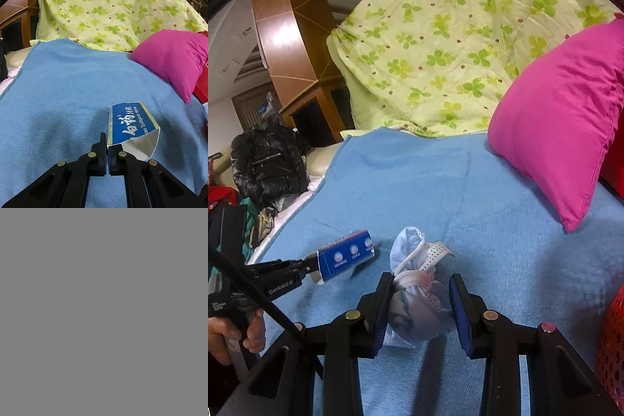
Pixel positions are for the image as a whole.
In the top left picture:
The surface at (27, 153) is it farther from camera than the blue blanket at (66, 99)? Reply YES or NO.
NO
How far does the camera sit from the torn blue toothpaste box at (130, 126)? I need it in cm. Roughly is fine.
About 11cm
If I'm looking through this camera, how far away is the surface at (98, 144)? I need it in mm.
About 94mm
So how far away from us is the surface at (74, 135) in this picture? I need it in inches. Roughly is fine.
About 6in
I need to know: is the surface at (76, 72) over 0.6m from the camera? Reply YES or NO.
NO
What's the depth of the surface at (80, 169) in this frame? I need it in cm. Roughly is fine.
About 6cm
